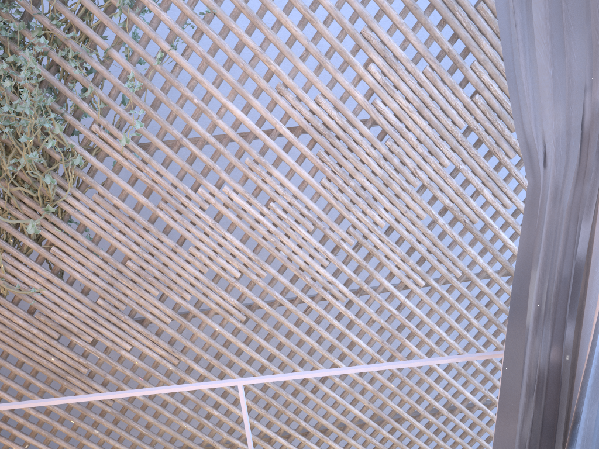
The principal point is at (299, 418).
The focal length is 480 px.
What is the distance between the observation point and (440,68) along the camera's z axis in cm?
213

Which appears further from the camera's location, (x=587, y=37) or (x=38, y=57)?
(x=38, y=57)

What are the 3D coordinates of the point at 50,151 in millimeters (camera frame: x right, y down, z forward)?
(-1073, -1149, 2076)

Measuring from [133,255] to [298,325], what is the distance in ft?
2.87

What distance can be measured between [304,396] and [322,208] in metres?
1.45

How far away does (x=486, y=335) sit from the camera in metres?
2.66

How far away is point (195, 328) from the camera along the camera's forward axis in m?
2.46

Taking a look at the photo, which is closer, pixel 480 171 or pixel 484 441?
pixel 480 171

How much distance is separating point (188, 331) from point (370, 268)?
1.84 m

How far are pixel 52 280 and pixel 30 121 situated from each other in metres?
0.66

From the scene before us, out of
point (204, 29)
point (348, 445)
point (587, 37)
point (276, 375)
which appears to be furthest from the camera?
point (348, 445)

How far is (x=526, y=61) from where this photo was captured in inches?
24.6

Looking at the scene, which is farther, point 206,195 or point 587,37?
point 206,195

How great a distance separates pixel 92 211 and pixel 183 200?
419mm

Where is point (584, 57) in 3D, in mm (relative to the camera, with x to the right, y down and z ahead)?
(366, -464, 619)

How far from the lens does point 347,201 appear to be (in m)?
2.30

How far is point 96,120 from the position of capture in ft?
6.75

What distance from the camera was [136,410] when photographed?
2588 millimetres

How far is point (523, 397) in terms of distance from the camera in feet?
2.78

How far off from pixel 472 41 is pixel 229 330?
2.35m

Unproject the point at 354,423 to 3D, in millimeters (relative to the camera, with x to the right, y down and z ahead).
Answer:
(323, 33, 2843)

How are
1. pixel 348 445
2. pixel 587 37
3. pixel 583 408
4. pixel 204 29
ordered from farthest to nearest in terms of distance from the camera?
pixel 348 445
pixel 204 29
pixel 583 408
pixel 587 37

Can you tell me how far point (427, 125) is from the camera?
2216 millimetres
